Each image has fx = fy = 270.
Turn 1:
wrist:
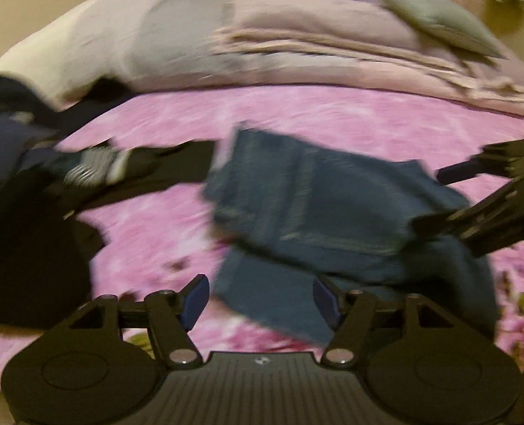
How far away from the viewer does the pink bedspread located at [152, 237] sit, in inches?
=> 15.3 inches
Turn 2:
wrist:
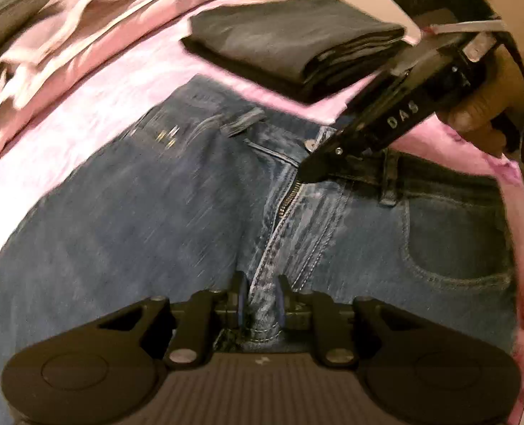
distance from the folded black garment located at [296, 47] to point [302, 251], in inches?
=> 9.5 inches
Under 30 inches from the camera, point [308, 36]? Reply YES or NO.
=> YES
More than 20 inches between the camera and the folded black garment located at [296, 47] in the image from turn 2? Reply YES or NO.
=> NO
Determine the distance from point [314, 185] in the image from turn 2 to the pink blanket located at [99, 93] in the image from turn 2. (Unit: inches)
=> 13.8 inches
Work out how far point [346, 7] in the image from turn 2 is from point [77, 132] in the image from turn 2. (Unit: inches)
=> 18.5 inches
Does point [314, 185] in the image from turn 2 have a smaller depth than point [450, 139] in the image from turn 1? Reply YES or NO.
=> YES
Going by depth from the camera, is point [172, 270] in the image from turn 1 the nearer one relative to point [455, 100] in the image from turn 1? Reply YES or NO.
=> YES
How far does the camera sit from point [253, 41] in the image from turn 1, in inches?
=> 20.5 inches
